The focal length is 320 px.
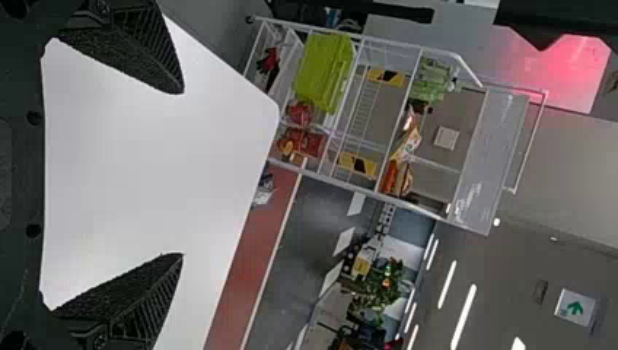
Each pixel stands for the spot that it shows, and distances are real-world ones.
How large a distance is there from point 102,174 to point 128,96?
0.242 ft

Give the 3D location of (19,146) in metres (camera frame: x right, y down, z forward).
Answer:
(-0.077, -0.007, 0.083)

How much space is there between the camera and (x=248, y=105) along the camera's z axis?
0.467 metres

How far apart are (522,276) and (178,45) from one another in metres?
4.945

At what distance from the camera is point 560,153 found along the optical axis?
1.831 meters

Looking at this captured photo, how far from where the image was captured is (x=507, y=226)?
17.025 feet

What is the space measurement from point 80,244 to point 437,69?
4.919 ft

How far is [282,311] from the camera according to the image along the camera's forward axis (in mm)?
4294

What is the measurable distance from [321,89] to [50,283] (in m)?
1.369

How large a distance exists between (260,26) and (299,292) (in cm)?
413.1

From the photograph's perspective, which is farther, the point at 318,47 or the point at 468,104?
the point at 468,104

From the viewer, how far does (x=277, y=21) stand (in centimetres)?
161.2

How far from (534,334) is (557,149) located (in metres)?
2.524

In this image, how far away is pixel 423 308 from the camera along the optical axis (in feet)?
30.390

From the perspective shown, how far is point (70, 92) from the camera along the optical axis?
23.7 cm

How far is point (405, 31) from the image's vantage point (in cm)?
218.2

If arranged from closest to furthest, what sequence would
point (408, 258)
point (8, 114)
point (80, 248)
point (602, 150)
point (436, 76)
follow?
point (8, 114)
point (80, 248)
point (436, 76)
point (602, 150)
point (408, 258)

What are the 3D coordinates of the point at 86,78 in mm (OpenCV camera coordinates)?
(-174, -75, 244)

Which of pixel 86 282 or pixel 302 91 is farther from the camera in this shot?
pixel 302 91

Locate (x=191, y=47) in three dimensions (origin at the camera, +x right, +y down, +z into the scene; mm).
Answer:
(-124, -133, 331)

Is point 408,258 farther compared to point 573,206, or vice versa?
point 408,258

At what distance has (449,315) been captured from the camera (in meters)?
6.730

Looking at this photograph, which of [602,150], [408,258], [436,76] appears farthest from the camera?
[408,258]
